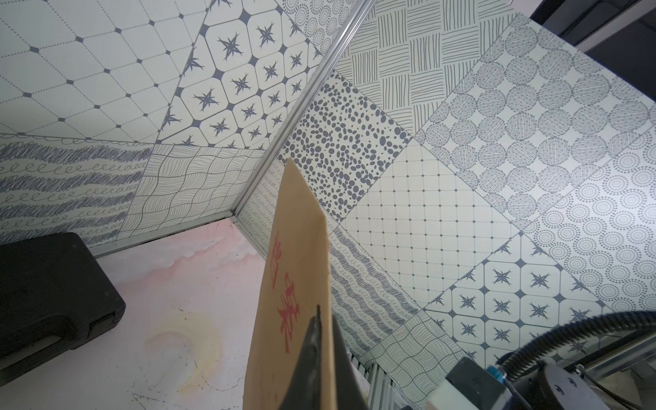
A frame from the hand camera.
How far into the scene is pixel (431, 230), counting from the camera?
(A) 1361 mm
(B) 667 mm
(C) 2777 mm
B
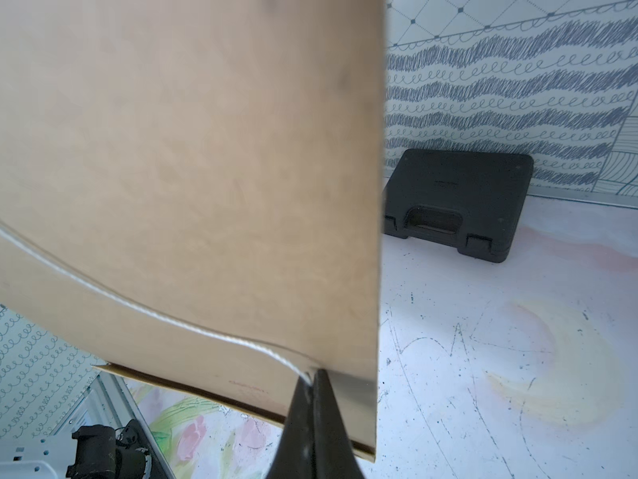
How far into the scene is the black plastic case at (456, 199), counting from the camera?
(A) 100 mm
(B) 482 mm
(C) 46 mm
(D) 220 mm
B
